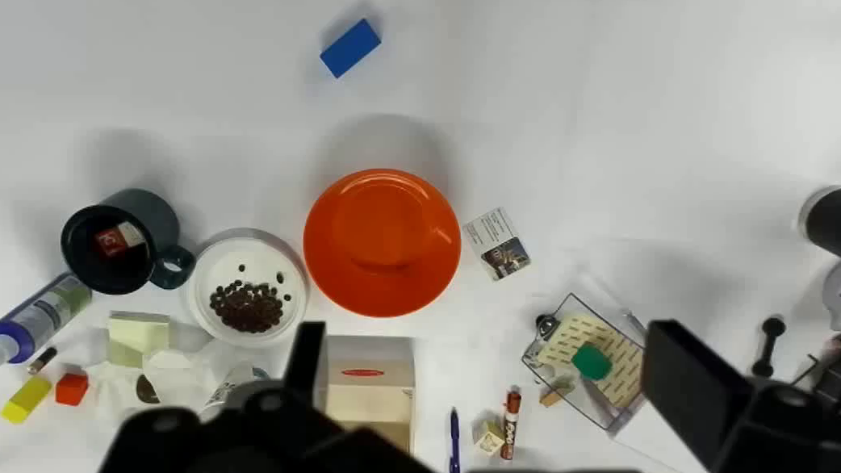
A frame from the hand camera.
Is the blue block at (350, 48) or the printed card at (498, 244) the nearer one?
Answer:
the blue block
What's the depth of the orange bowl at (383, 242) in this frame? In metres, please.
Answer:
about 0.70 metres
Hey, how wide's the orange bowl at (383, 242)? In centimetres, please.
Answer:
about 18 centimetres
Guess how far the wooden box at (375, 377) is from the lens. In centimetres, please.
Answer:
about 73 centimetres
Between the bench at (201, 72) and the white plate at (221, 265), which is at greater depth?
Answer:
the white plate
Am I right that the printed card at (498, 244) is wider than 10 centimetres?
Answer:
no
